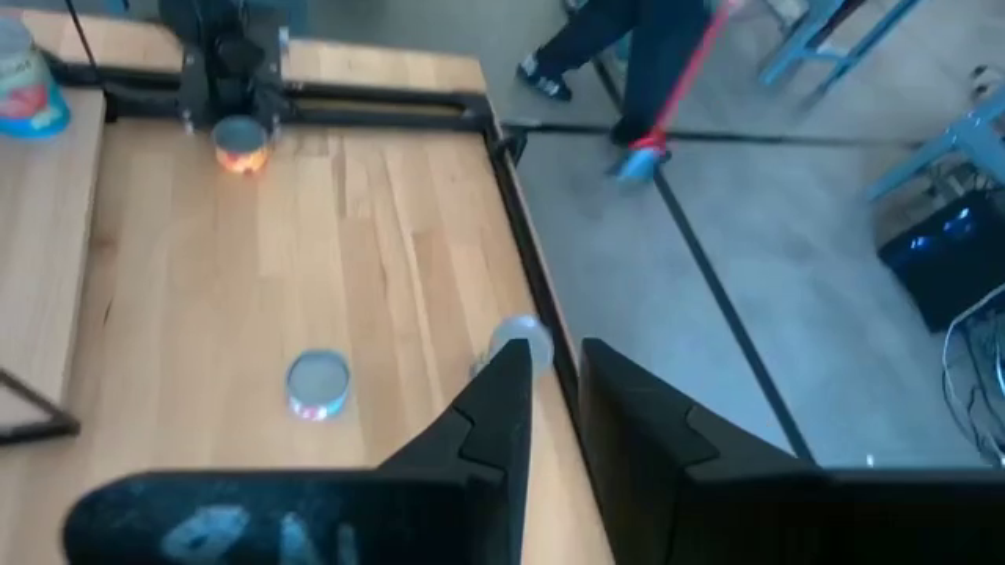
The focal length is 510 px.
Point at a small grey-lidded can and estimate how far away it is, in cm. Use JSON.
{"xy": [319, 369], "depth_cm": 53.6}
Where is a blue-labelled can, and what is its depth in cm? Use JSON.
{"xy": [33, 104], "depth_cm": 52.8}
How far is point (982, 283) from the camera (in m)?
2.126
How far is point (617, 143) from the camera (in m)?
2.347
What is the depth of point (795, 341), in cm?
202.9
